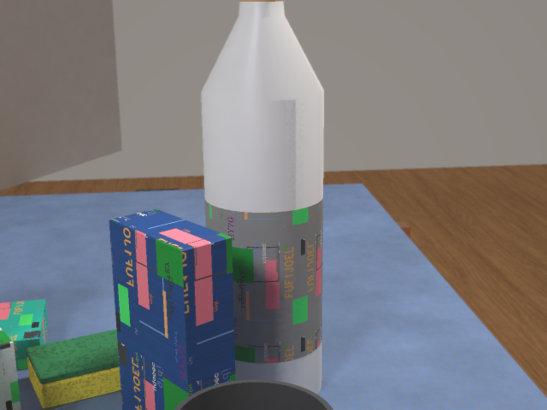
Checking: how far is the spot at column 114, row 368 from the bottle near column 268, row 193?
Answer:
around 19.4 cm
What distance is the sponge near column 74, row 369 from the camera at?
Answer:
around 58.6 cm
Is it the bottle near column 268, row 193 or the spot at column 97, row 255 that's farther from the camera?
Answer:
the spot at column 97, row 255
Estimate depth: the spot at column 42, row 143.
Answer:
around 505.9 cm
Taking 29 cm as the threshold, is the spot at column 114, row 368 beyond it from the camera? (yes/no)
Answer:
yes
